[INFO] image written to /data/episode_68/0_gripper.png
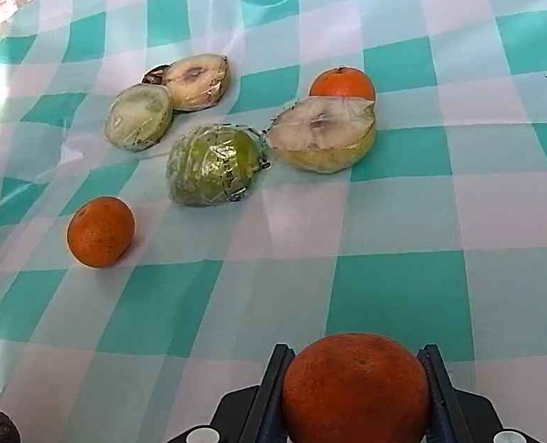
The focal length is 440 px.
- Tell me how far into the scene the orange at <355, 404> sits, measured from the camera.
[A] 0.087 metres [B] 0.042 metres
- A
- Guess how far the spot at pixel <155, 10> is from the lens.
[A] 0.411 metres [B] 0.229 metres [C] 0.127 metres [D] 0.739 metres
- A
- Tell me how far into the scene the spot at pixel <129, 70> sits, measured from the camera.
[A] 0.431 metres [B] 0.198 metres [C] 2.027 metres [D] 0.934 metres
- A
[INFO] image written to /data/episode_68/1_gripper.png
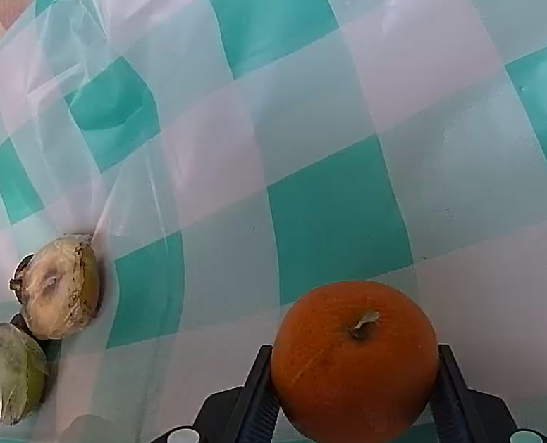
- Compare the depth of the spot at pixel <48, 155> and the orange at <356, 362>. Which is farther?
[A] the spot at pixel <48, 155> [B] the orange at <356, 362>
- A
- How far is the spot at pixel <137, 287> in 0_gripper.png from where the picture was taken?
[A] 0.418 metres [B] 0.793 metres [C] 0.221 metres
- C
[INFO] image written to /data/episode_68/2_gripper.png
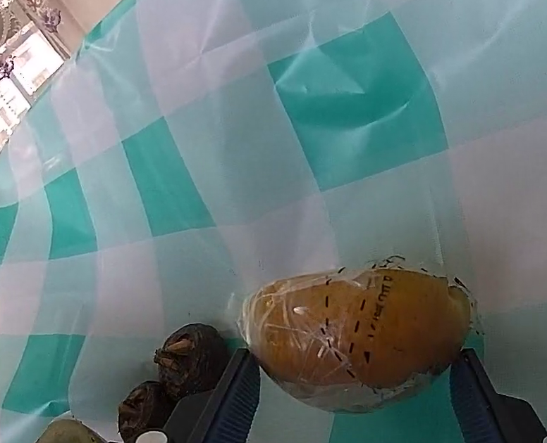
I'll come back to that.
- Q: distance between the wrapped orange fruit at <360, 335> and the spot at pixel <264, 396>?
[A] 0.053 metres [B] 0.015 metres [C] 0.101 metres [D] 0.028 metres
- C
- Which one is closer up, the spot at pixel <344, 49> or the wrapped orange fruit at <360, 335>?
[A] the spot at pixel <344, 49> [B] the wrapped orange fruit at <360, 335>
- B
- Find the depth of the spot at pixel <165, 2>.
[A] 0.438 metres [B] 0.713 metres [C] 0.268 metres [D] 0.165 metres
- D
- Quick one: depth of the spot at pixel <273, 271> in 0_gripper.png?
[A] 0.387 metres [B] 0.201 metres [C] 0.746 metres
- B
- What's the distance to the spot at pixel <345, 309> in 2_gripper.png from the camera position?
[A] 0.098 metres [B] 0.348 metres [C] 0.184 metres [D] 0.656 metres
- A
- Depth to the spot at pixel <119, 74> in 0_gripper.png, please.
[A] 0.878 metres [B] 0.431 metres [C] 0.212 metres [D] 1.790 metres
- B
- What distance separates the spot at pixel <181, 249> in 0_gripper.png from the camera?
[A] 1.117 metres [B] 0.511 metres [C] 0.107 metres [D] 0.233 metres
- D
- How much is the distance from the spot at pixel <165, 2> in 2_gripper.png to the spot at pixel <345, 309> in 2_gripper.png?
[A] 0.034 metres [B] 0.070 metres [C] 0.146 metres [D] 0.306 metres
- C
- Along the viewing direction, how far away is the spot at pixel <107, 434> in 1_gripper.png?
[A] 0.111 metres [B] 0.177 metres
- B
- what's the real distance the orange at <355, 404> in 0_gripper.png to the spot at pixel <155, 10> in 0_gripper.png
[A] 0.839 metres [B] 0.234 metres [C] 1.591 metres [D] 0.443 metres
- D
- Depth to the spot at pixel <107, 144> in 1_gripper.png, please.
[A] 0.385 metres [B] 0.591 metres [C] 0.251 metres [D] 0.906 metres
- C
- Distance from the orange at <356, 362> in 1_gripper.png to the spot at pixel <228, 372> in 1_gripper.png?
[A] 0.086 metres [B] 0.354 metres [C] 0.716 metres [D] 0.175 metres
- A
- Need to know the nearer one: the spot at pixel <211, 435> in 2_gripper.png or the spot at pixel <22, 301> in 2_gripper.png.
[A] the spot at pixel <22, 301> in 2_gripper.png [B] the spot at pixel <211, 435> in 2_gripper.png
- B
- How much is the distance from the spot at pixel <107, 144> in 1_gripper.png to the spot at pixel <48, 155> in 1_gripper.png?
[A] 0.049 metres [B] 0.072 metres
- A
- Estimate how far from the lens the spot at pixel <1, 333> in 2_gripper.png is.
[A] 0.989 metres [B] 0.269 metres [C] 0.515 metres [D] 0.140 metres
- B
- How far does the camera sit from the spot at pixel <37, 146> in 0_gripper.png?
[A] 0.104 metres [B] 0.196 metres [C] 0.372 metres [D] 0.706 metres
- C
